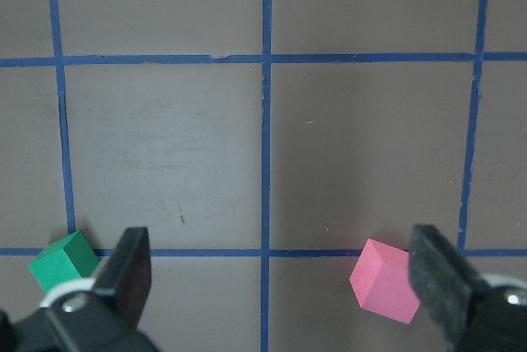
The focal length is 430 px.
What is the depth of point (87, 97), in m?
0.505
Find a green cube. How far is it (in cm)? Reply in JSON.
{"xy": [68, 260], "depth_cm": 48.1}
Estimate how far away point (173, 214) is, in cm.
52.8
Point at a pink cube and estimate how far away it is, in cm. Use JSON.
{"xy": [379, 280], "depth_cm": 46.8}
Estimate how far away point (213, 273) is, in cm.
54.1
